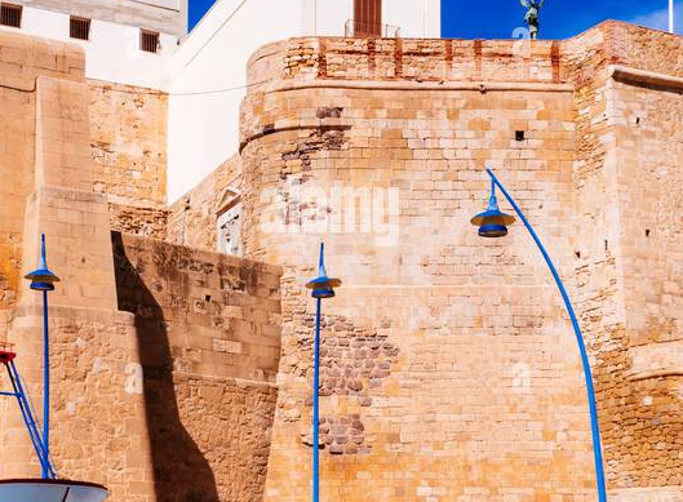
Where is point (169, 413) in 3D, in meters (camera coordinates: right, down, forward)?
(-3.37, 3.19, 27.39)

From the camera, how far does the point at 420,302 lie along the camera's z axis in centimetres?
2916

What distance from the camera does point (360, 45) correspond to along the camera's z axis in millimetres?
30498

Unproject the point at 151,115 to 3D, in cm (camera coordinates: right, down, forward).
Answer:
(-508, -363, 3749)

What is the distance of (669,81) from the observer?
3008cm

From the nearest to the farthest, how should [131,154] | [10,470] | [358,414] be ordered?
[10,470] → [358,414] → [131,154]

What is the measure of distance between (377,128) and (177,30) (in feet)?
44.0

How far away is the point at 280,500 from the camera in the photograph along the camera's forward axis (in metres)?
28.2

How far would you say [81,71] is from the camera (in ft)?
98.3

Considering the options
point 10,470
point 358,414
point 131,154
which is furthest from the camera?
point 131,154

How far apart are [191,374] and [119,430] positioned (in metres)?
2.87

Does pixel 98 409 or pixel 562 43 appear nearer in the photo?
pixel 98 409

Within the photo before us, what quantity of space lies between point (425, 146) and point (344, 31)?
436 cm

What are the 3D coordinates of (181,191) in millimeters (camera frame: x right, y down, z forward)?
(-4136, -1532, 36117)

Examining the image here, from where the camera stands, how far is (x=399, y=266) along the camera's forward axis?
2931cm

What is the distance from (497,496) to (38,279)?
11.1 metres

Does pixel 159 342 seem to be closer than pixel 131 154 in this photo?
Yes

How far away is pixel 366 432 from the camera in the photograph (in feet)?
92.8

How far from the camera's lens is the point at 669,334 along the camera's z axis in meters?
28.6

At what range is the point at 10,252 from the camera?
27821 millimetres

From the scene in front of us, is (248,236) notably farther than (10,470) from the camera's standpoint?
Yes

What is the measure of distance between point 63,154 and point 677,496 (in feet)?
45.5

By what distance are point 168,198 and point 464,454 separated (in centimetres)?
1251
